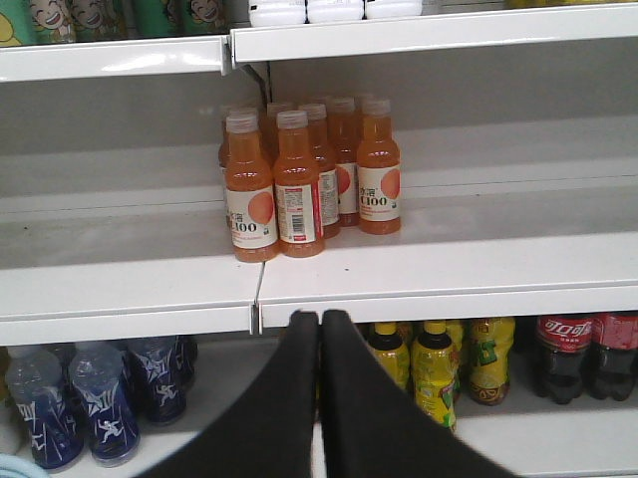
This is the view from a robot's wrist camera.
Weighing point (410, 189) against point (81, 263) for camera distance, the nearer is point (81, 263).
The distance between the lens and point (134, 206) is 894 mm.
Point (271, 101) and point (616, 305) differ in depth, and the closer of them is point (616, 305).
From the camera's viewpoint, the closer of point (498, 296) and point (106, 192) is point (498, 296).
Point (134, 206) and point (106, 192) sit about 54 mm from each other.
